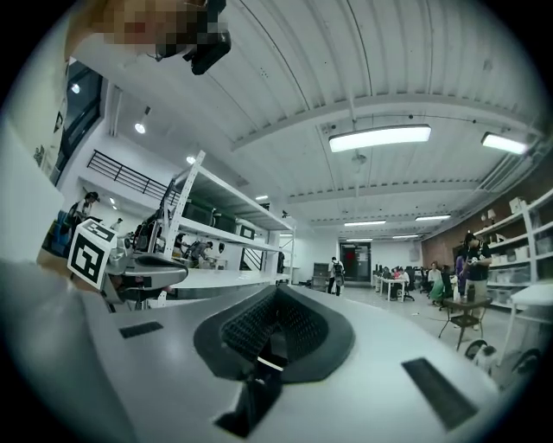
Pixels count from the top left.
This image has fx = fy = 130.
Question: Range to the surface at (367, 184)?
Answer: Looks like 245 cm.

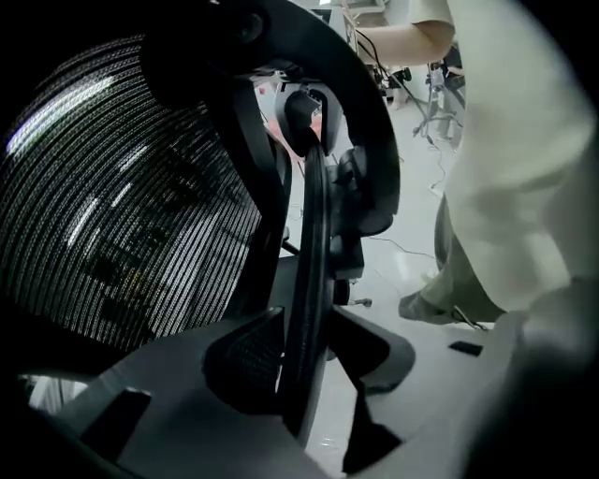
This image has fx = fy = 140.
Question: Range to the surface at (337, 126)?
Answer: Looks like 16 cm.

